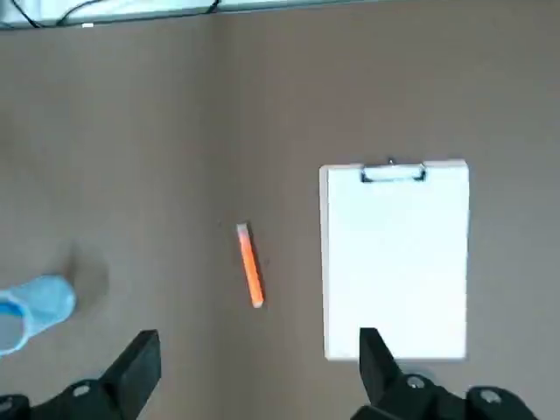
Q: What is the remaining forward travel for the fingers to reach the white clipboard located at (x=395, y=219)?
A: 363 mm
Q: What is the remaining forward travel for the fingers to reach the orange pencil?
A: 370 mm
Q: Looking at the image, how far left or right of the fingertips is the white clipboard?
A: 182 mm to the right
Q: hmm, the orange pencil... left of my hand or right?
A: left
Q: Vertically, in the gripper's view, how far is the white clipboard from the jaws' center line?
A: 1 mm up
